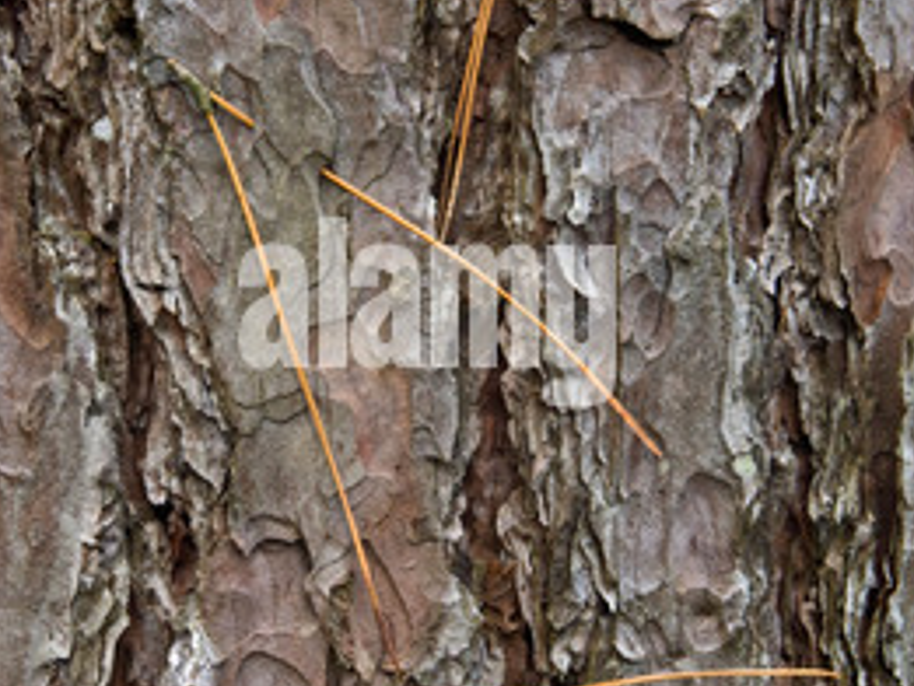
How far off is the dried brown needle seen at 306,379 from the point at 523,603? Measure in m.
Best guess: 0.064 metres.

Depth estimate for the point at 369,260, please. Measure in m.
Around 0.478 metres.

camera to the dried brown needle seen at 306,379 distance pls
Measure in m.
It's 0.477 metres away.

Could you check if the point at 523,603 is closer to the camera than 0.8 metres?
yes

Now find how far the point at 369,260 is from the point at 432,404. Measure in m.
roughly 0.032 metres

